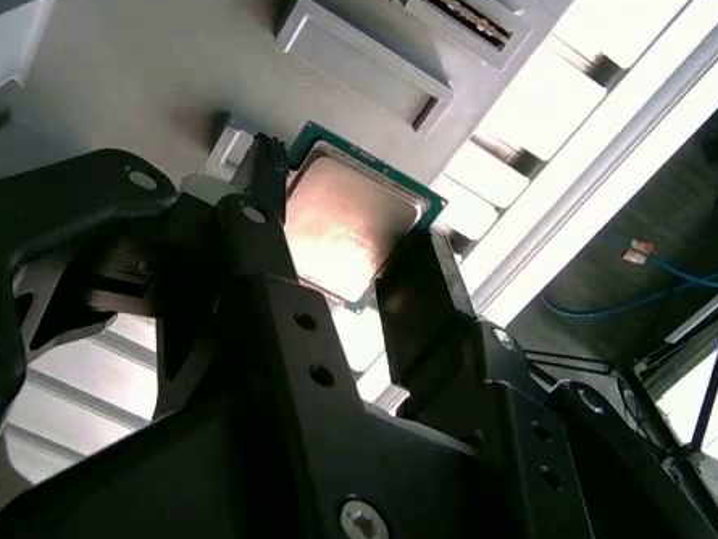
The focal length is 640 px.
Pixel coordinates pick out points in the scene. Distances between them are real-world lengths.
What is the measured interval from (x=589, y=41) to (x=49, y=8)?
178 mm

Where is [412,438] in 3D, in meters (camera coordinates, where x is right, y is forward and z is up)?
(0.007, 0.090, -0.023)

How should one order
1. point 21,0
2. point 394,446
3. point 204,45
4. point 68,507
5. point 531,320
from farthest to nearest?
point 531,320, point 204,45, point 21,0, point 394,446, point 68,507

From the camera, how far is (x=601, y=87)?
0.748ft

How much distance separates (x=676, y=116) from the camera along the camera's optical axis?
236 millimetres

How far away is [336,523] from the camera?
6.4 centimetres

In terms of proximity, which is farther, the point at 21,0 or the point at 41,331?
the point at 21,0

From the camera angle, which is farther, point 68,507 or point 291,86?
point 291,86

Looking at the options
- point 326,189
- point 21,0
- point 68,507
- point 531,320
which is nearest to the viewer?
point 68,507

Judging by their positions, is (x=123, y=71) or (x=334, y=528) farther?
(x=123, y=71)

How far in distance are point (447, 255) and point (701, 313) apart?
1.03 metres

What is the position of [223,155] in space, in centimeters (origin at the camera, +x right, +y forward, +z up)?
(-4.6, 21.3, 3.9)

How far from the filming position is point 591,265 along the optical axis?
1.31 meters

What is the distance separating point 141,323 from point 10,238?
19.9 centimetres

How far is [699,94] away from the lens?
9.13 inches

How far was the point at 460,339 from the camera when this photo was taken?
0.13 m

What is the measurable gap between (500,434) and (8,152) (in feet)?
0.59

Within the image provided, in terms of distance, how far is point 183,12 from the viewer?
0.653 feet

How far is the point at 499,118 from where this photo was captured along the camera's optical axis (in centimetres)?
23.1

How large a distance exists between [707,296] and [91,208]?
137.7 centimetres

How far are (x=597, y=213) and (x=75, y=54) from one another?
19.9 cm

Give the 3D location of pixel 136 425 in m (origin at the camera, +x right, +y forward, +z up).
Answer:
(-0.109, 0.304, -0.076)

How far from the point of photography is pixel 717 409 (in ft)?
4.35
